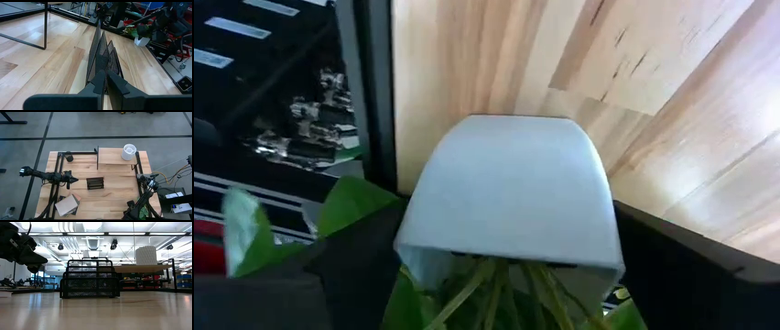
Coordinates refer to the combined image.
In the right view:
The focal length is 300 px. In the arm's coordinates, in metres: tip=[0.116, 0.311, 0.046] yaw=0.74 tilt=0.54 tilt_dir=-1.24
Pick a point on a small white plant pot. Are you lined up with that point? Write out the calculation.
Small white plant pot: at (510, 188)
Spot straight below the gripper: (515, 216)
Error right in the picture ≈ -0.002 m
Error up in the picture ≈ 0.021 m
Picture right, in the arm's axes = (cos(yaw), sin(yaw)) = (cos(0.74), sin(0.74)) = (0.738, 0.674)
Picture up, in the arm's axes = (-sin(yaw), cos(yaw)) = (-0.674, 0.738)
Move = error right × picture right + error up × picture up = -0.002 × (0.738, 0.674) + 0.021 × (-0.674, 0.738) = (-0.016, 0.014) m
Goal = tip + move = (0.116, 0.311) + (-0.016, 0.014) = (0.100, 0.325) m
Distance to move = √((-0.016)² + 0.014²) = 0.021 m
Lined up (within 0.02 m)? 0.021 ≥ 0.02, so no
